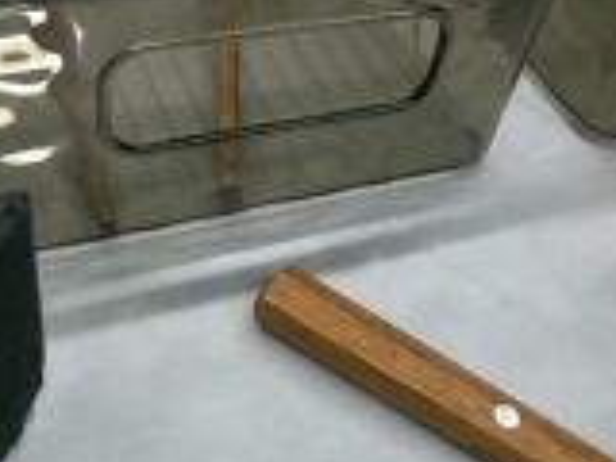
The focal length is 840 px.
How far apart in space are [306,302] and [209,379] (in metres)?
0.028

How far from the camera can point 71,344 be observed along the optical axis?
0.193 m

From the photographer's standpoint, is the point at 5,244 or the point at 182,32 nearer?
the point at 5,244

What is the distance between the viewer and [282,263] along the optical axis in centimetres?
21.8

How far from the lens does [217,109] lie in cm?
24.7

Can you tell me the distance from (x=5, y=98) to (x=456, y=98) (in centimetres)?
11.5

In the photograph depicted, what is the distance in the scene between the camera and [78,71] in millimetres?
169

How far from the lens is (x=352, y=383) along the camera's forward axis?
0.198 metres

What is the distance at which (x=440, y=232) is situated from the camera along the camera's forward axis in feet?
0.766

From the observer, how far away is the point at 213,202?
0.711 ft

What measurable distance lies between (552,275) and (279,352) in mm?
80

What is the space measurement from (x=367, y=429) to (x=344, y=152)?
0.072m

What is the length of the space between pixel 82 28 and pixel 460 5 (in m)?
0.088

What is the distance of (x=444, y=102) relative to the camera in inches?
8.73

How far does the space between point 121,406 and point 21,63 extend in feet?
0.251

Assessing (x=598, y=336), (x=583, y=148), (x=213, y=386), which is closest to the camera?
(x=213, y=386)

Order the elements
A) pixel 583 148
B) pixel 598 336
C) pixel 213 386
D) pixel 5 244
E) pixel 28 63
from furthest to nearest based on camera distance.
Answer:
pixel 583 148
pixel 598 336
pixel 213 386
pixel 28 63
pixel 5 244

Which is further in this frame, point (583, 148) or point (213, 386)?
point (583, 148)

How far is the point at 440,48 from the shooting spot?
0.203 m

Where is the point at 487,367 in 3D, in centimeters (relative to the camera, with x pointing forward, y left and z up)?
(20.6, -4.3, -3.3)

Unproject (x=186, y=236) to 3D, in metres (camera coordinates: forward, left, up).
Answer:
(0.218, 0.032, -0.001)

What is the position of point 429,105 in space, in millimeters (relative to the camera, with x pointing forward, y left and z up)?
(220, -32, 33)

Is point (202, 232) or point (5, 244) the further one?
point (202, 232)
